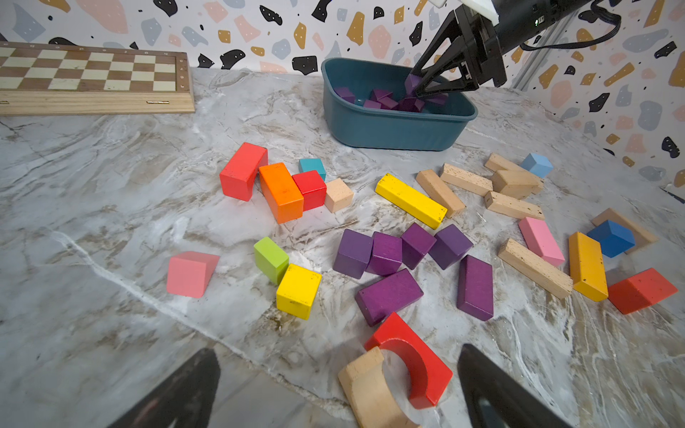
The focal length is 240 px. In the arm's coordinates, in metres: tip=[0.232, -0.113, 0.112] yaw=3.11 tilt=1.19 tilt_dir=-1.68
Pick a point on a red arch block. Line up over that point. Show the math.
Red arch block: at (396, 337)
Going straight down, the gripper lands at: (310, 397)
Gap right in the picture ~ 0.059 m
Gap up in the picture ~ 0.033 m
Picture right, in the arm's axes = (cos(yaw), sin(yaw)) = (cos(3.11), sin(3.11)) = (-1.000, 0.032)
Picture up, in the arm's axes = (-sin(yaw), cos(yaw)) = (-0.032, -1.000)
Move = gap right * picture right + gap up * picture up = 0.059 * (-1.000, 0.032) + 0.033 * (-0.032, -1.000) = (-0.060, -0.031) m
Goal = tip + move = (0.232, -0.113) + (-0.060, -0.031) = (0.172, -0.144) m
Distance to move = sqrt((-0.060)**2 + (-0.031)**2) = 0.068 m
Lined up already (within 0.02 m)? 0.068 >= 0.02, so no
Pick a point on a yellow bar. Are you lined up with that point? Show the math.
Yellow bar: at (403, 195)
Going straight down, the gripper lands at: (310, 397)
Gap right in the picture ~ 0.100 m
Gap up in the picture ~ 0.199 m
Picture right, in the arm's axes = (cos(yaw), sin(yaw)) = (cos(3.11), sin(3.11)) = (-1.000, 0.032)
Picture up, in the arm's axes = (-sin(yaw), cos(yaw)) = (-0.032, -1.000)
Move = gap right * picture right + gap up * picture up = 0.100 * (-1.000, 0.032) + 0.199 * (-0.032, -1.000) = (-0.106, -0.196) m
Goal = tip + move = (0.232, -0.113) + (-0.106, -0.196) = (0.126, -0.309) m
Distance to move = sqrt((-0.106)**2 + (-0.196)**2) = 0.223 m
Lined up (within 0.02 m)? 0.223 >= 0.02, so no
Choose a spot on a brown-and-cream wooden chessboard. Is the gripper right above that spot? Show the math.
Brown-and-cream wooden chessboard: at (55, 79)
Going straight down, the gripper lands at: (310, 397)
Gap right in the picture ~ -0.330 m
Gap up in the picture ~ 0.284 m
Picture right, in the arm's axes = (cos(yaw), sin(yaw)) = (cos(3.11), sin(3.11)) = (-1.000, 0.032)
Picture up, in the arm's axes = (-sin(yaw), cos(yaw)) = (-0.032, -1.000)
Move = gap right * picture right + gap up * picture up = -0.330 * (-1.000, 0.032) + 0.284 * (-0.032, -1.000) = (0.321, -0.295) m
Goal = tip + move = (0.232, -0.113) + (0.321, -0.295) = (0.553, -0.408) m
Distance to move = sqrt(0.321**2 + (-0.295)**2) = 0.436 m
Lined up (within 0.02 m)? 0.436 >= 0.02, so no
